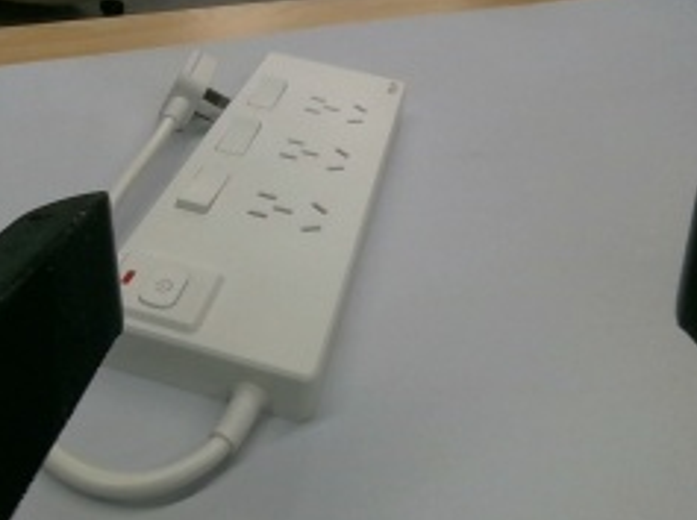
Input: need width of the strip
Output: 0.086 m.
Input: Camera-to-strip range?
Output: 0.281 m.
